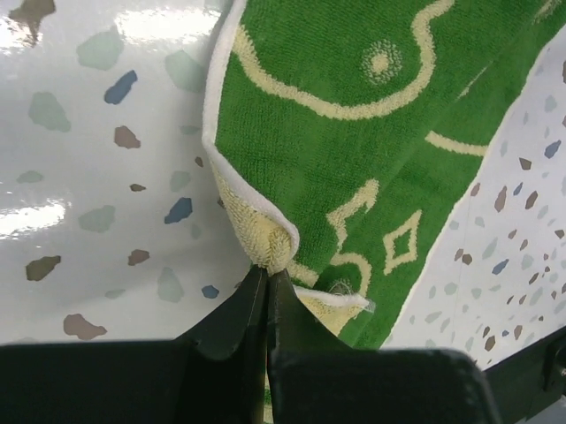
Could you estimate how far the spot at (132,306) is from the camera? Tell me briefly.

Around 169 mm.

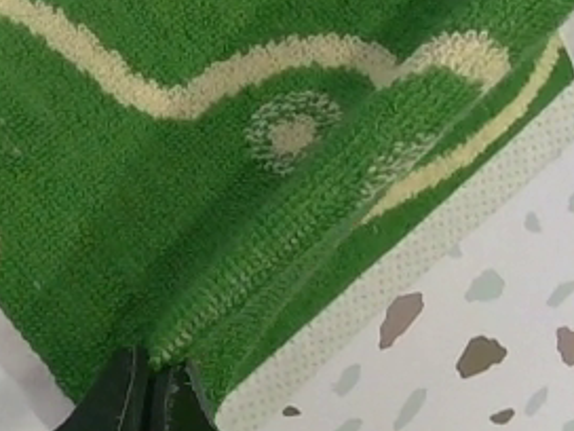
Could you estimate how far the spot at (9,85) is from the camera? Tell me briefly.

Around 157 mm.

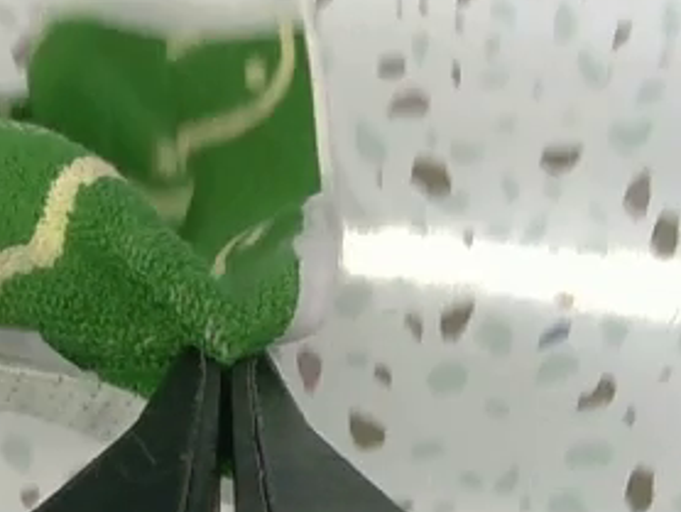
Could you estimate how far the spot at (263,483) is from the camera? Tell me briefly.

Around 89 mm.

